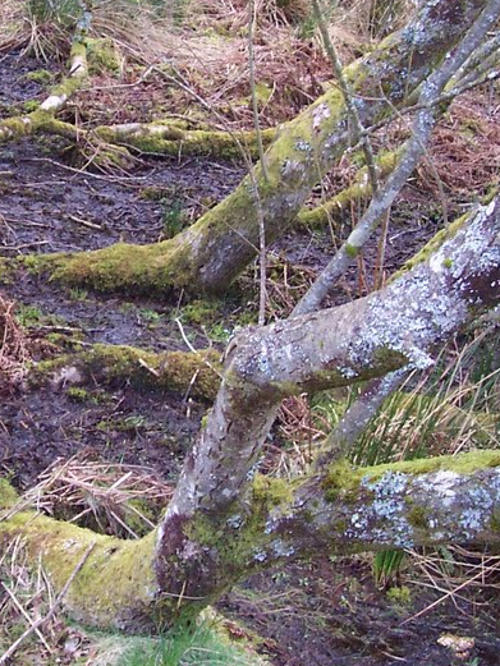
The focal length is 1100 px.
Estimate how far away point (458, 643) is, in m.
2.686
